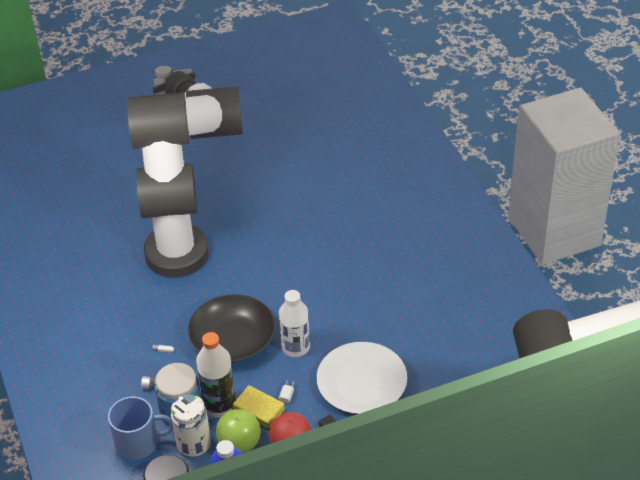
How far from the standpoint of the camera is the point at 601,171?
12.085 ft

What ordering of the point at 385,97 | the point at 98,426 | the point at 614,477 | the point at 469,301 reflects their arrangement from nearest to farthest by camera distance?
the point at 614,477
the point at 98,426
the point at 469,301
the point at 385,97

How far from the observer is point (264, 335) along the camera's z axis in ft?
9.000

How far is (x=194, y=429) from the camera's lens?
8.182ft

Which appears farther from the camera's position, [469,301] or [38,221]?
[38,221]

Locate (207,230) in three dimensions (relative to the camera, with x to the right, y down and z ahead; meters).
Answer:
(-0.247, -0.021, 2.974)

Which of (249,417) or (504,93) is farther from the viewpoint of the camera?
(504,93)

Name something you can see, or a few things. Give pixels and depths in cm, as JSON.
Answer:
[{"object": "jar", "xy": [190, 425], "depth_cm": 248.7}, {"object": "bowl", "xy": [233, 325], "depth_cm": 277.6}]

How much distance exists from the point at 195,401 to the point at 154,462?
0.452 feet

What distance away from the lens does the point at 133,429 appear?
260.2 cm

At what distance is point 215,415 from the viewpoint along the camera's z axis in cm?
261.6

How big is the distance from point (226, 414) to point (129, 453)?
197mm

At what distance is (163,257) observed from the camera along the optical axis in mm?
2873

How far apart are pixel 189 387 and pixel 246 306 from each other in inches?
11.81

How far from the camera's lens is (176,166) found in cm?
273.7

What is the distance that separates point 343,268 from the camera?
2882 mm

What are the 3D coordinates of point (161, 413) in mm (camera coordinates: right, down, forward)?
(-305, 333, 2599)

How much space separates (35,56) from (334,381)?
1.439 metres
